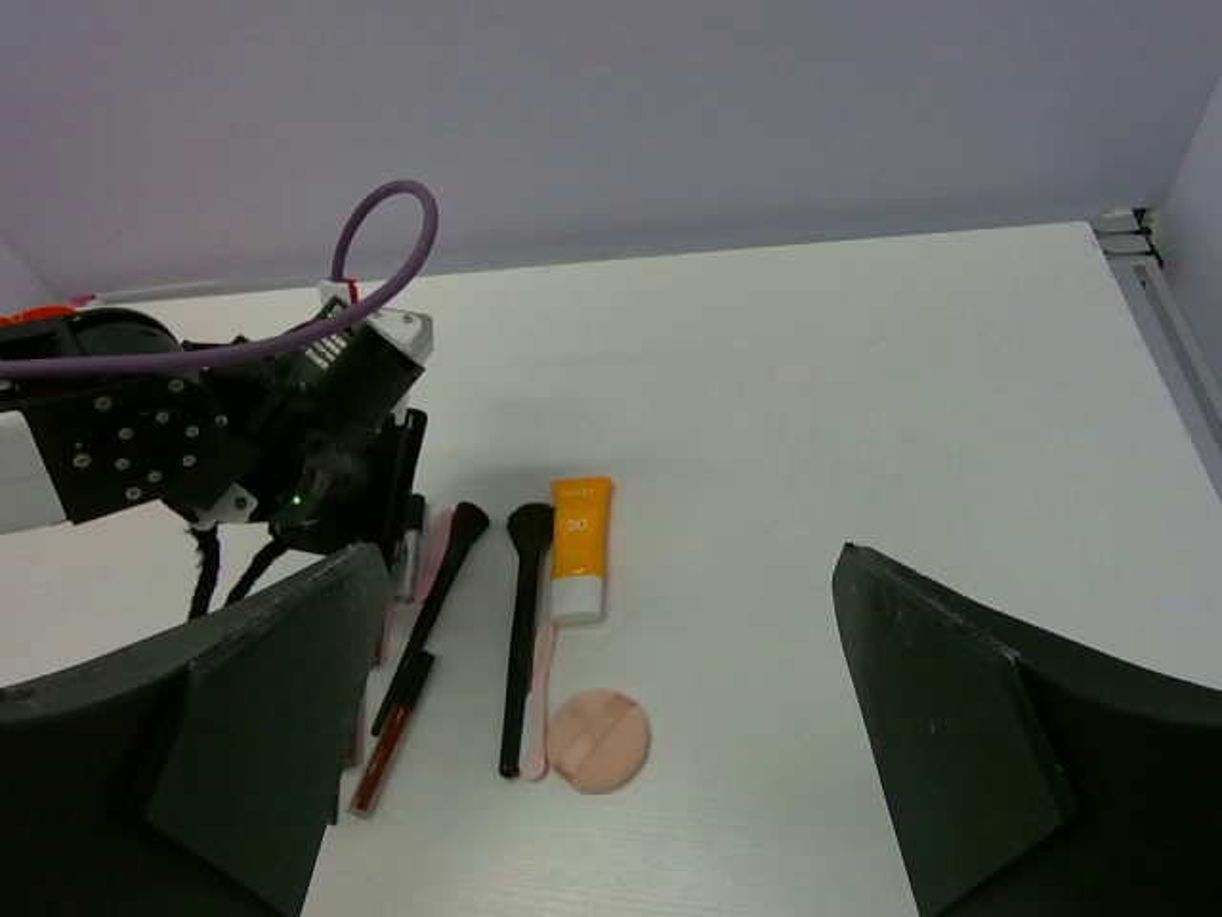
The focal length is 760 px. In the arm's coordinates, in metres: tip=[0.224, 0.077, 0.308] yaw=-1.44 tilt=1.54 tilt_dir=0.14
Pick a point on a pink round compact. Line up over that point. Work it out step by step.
Pink round compact: at (600, 726)
Where the gripper would land: (723, 868)
Gap right in the picture ≈ -0.064 m
Gap up in the picture ≈ 0.075 m
Picture right, in the arm's axes = (cos(yaw), sin(yaw)) = (cos(-1.44), sin(-1.44)) = (0.130, -0.991)
Picture up, in the arm's axes = (-sin(yaw), cos(yaw)) = (0.991, 0.130)
Move = gap right × picture right + gap up × picture up = -0.064 × (0.130, -0.991) + 0.075 × (0.991, 0.130) = (0.066, 0.073) m
Goal = tip + move = (0.224, 0.077) + (0.066, 0.073) = (0.290, 0.150) m
Distance to move = √(0.066² + 0.073²) = 0.098 m
Already lined up (within 0.02 m)? 0.098 ≥ 0.02, so no
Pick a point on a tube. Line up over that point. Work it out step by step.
Tube: at (583, 497)
Where the gripper would land: (723, 868)
Gap right in the picture ≈ -0.077 m
Gap up in the picture ≈ 0.237 m
Picture right, in the arm's axes = (cos(yaw), sin(yaw)) = (cos(-1.44), sin(-1.44)) = (0.130, -0.991)
Picture up, in the arm's axes = (-sin(yaw), cos(yaw)) = (0.991, 0.130)
Move = gap right × picture right + gap up × picture up = -0.077 × (0.130, -0.991) + 0.237 × (0.991, 0.130) = (0.225, 0.107) m
Goal = tip + move = (0.224, 0.077) + (0.225, 0.107) = (0.449, 0.184) m
Distance to move = √(0.225² + 0.107²) = 0.249 m
Already lined up (within 0.02 m)? 0.249 ≥ 0.02, so no
